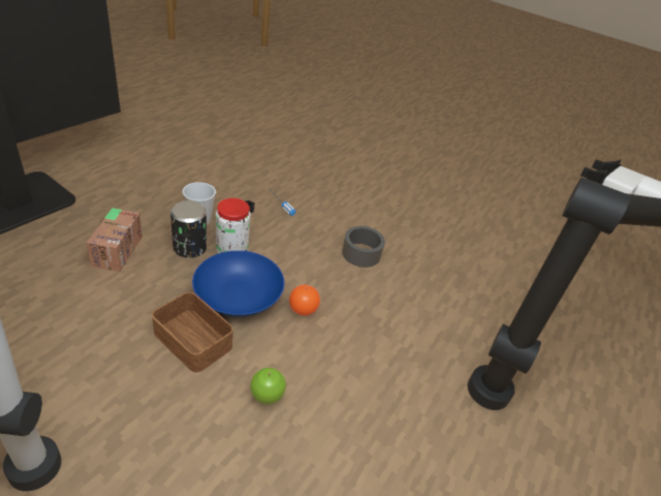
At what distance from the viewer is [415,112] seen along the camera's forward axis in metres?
1.892

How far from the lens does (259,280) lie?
109.9cm

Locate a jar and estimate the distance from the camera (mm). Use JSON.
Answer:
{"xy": [232, 225], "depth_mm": 1079}

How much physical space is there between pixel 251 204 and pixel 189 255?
0.242m

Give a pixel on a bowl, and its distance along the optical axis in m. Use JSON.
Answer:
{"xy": [239, 283], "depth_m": 1.089}

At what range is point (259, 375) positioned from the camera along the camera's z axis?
0.864 m

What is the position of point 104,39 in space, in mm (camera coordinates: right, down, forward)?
(-512, -472, 1153)

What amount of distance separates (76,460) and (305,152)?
3.419 feet

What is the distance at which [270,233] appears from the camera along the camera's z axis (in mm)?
1238

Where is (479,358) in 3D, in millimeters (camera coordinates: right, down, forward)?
(304, 224, 1035)

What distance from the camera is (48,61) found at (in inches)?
42.42

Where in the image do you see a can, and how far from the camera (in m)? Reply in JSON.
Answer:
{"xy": [189, 228], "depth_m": 1.072}

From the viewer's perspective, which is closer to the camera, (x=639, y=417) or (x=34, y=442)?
(x=34, y=442)

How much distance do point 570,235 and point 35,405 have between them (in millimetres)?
774

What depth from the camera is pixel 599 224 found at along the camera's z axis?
0.716 meters

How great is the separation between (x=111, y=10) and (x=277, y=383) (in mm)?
2062

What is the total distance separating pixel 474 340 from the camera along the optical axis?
1.069 m

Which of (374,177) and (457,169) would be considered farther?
(457,169)

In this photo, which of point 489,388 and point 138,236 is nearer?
point 489,388

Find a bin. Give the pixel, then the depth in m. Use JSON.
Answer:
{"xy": [192, 331], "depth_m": 0.977}

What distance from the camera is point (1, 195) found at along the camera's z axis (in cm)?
112.8
